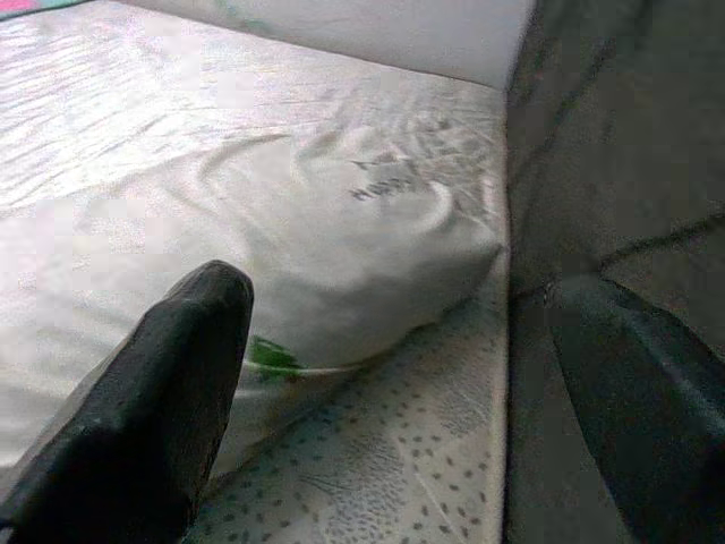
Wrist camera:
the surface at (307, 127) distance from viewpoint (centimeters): 87
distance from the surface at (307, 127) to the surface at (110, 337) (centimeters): 66
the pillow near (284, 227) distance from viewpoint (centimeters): 39
